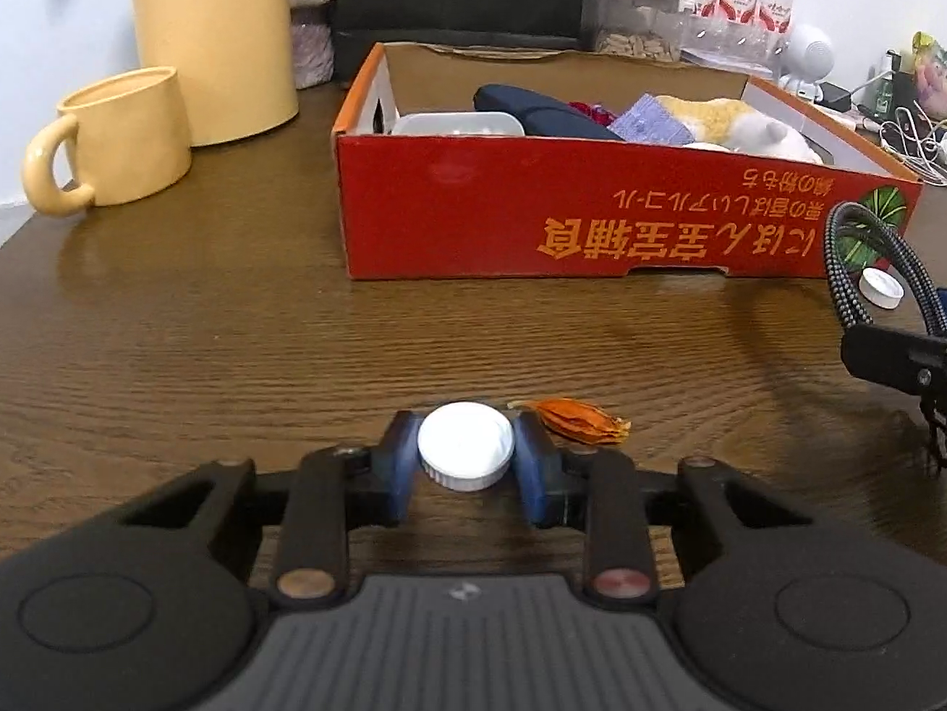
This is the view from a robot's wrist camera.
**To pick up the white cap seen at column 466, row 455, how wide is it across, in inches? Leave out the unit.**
0.9

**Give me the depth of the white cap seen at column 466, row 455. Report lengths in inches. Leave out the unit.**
5.0

